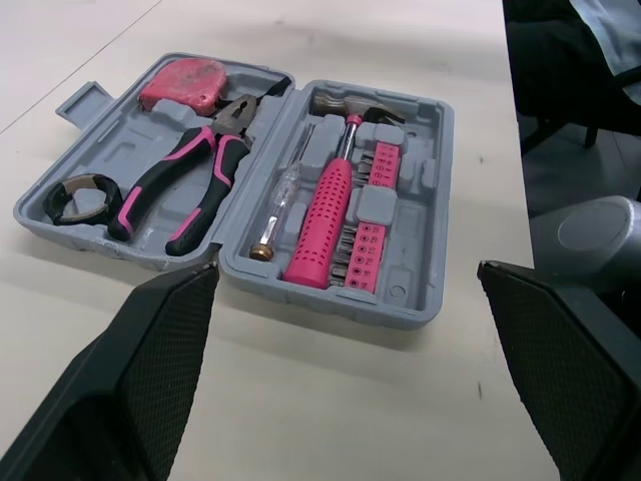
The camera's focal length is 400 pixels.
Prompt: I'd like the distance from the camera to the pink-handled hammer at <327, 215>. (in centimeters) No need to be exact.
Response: Approx. 23cm

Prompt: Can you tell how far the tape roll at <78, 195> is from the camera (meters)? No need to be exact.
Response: Approx. 0.24m

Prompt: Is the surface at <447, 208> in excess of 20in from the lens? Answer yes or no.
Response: No

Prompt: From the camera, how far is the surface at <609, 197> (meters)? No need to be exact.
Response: Approx. 0.36m

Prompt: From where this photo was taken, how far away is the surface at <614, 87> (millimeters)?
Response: Approx. 851mm

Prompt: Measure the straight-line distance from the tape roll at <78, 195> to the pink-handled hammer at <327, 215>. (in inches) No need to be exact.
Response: Approx. 6in

